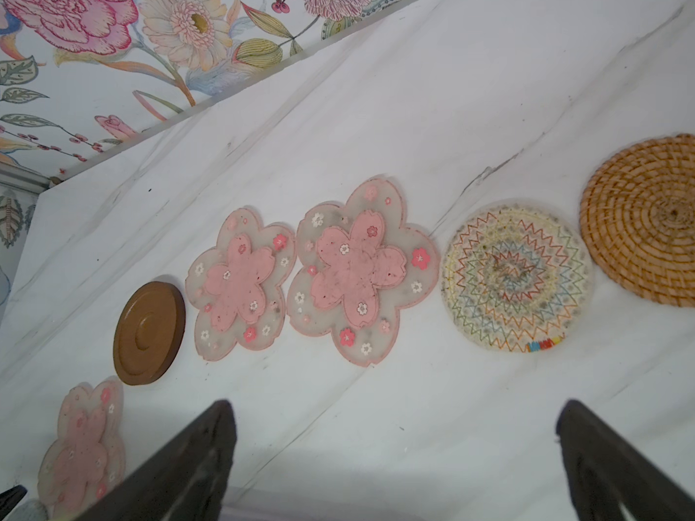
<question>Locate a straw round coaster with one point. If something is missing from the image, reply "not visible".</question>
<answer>(687,218)</answer>
